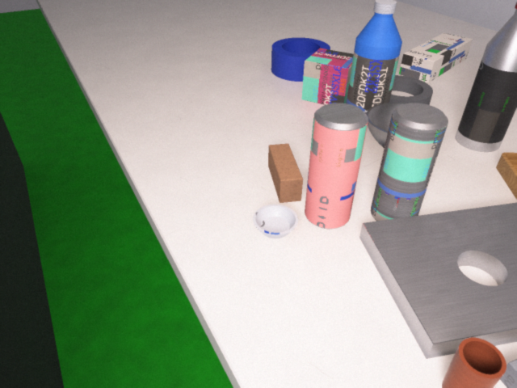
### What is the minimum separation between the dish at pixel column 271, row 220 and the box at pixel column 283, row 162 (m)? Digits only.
0.019

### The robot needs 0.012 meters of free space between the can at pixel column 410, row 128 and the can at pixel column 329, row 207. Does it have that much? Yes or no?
yes

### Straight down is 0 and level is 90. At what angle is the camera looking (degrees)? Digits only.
52

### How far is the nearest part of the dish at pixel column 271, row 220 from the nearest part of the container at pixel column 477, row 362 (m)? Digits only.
0.192

